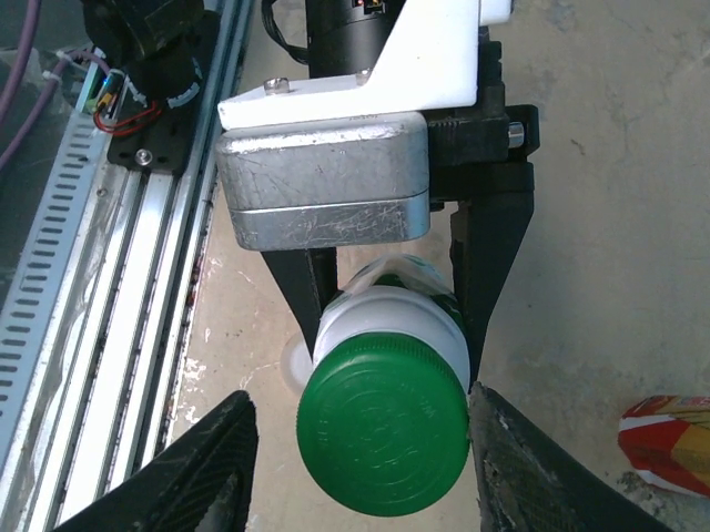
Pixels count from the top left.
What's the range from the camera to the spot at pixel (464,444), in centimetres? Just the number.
10
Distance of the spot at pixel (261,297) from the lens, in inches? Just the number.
15
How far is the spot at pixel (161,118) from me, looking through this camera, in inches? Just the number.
16
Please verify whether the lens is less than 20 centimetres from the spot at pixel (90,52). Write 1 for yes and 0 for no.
0
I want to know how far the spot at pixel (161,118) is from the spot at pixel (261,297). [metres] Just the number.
0.20
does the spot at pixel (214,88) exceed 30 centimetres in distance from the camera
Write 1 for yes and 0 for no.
1
